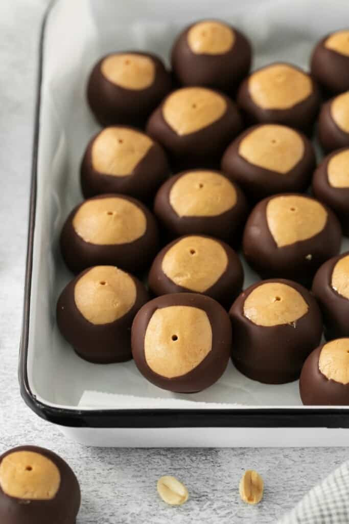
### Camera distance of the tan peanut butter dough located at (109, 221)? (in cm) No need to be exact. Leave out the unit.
43

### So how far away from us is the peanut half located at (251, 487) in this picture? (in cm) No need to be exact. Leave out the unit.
40

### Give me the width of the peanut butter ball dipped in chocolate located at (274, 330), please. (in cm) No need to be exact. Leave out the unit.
3

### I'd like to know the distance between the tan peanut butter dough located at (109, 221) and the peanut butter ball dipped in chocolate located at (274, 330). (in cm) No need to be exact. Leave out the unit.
7

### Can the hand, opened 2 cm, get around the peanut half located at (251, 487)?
yes

